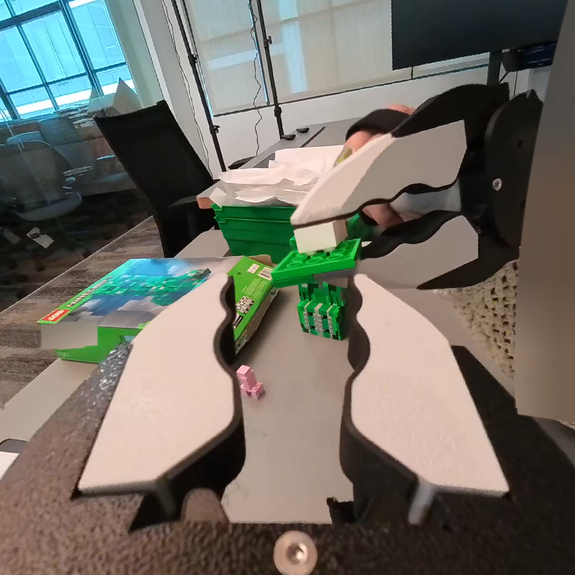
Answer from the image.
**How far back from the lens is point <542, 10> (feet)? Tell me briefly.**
7.1 ft.

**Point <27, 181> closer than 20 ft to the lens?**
Yes

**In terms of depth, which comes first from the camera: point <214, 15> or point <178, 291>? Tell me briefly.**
Point <178, 291>, I think.

